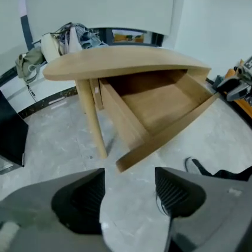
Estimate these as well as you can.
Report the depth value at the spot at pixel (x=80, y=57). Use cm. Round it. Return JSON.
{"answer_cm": 23}
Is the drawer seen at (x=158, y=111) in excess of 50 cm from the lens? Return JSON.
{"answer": false}
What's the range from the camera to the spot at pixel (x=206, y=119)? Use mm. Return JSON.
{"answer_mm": 695}
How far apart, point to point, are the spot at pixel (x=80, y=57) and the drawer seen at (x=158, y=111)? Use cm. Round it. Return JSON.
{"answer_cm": 31}
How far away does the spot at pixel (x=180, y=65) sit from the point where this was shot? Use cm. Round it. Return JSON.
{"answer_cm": 22}
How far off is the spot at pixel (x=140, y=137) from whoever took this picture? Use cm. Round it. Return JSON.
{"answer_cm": 12}
